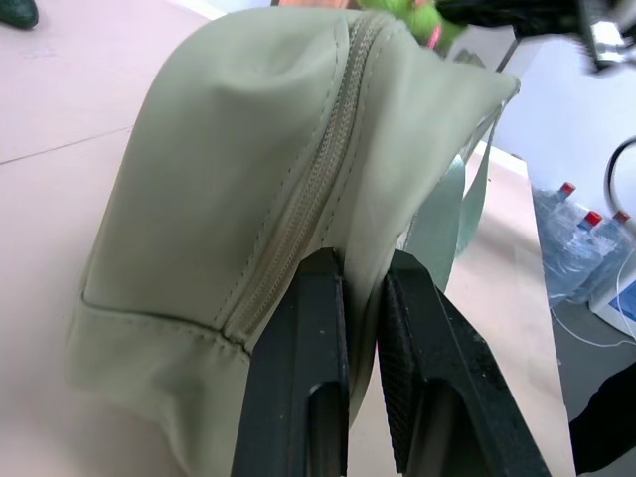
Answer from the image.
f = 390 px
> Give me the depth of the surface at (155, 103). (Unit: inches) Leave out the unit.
4
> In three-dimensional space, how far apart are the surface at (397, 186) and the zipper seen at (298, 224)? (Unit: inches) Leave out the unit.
1
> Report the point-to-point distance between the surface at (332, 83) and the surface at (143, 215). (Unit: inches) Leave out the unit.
2
